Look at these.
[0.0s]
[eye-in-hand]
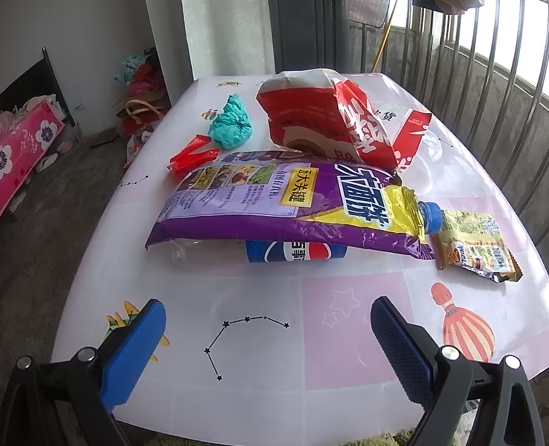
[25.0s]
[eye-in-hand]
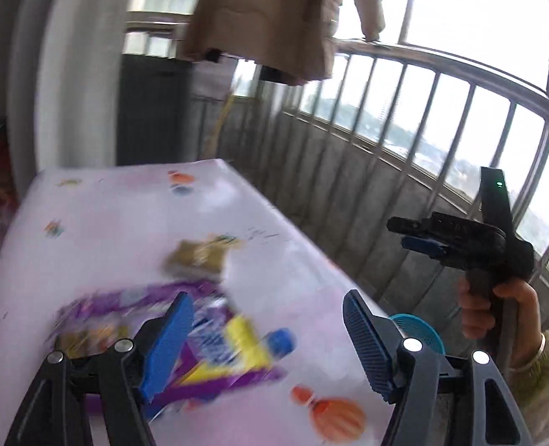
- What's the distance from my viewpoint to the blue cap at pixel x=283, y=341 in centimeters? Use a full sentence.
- The range from the camera to the blue cap at pixel x=283, y=341 is 26.6 centimeters.
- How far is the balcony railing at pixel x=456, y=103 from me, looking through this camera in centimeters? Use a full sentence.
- Measured from the camera, the balcony railing at pixel x=456, y=103 is 65.8 centimeters away.
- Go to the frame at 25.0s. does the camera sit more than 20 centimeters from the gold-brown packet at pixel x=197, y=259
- Yes.
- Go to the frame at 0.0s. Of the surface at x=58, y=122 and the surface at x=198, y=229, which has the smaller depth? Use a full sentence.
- When the surface at x=58, y=122 and the surface at x=198, y=229 are compared by distance to the camera, the closer is the surface at x=198, y=229.
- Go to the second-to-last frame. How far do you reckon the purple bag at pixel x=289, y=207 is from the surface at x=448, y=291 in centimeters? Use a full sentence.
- The real-world distance between the purple bag at pixel x=289, y=207 and the surface at x=448, y=291 is approximately 17.1 centimeters.
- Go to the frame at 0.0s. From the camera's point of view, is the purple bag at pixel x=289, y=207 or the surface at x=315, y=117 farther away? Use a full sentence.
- As for the surface at x=315, y=117 and the purple bag at pixel x=289, y=207, the farther away is the surface at x=315, y=117.
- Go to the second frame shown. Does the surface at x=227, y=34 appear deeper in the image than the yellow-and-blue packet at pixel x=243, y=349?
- Yes.
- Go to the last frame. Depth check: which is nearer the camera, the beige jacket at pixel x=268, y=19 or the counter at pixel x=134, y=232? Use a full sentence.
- When the beige jacket at pixel x=268, y=19 and the counter at pixel x=134, y=232 are compared by distance to the camera, the closer is the counter.
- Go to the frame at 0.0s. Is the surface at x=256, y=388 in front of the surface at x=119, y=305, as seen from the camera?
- Yes.
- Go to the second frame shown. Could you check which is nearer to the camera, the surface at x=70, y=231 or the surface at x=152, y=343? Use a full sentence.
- In the depth comparison of the surface at x=70, y=231 and the surface at x=152, y=343, the closer one is the surface at x=152, y=343.
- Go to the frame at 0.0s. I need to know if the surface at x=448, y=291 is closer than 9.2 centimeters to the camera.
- No.
